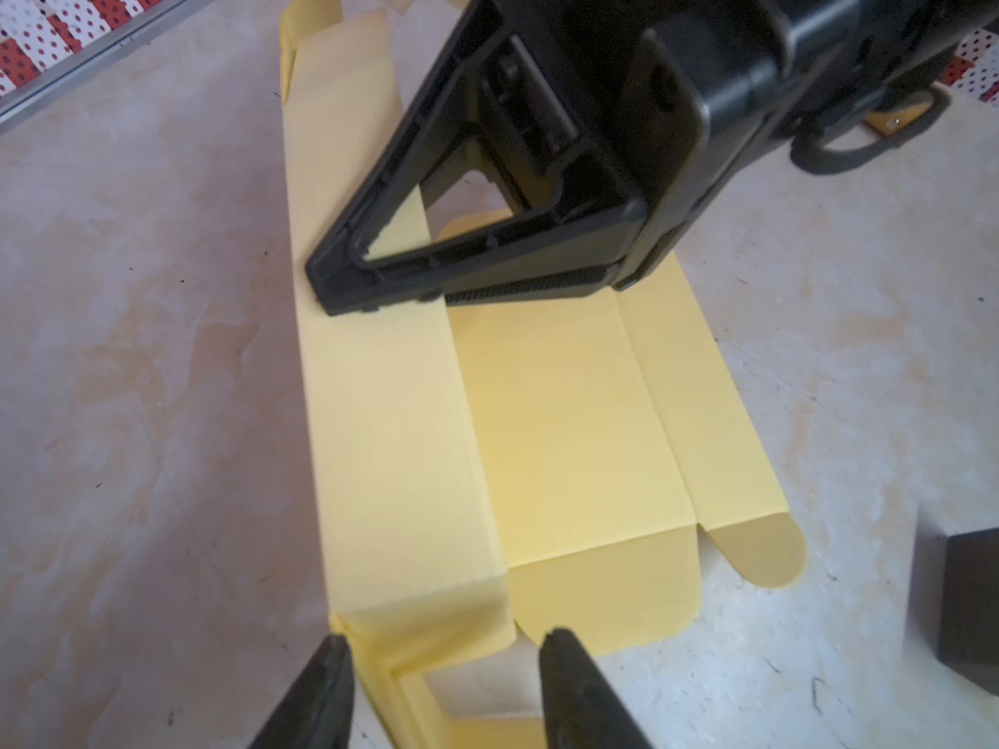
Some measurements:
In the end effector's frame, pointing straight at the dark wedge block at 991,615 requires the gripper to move down.
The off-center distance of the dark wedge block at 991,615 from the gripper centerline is 9 inches to the right.
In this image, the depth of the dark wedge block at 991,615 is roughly 8 inches.
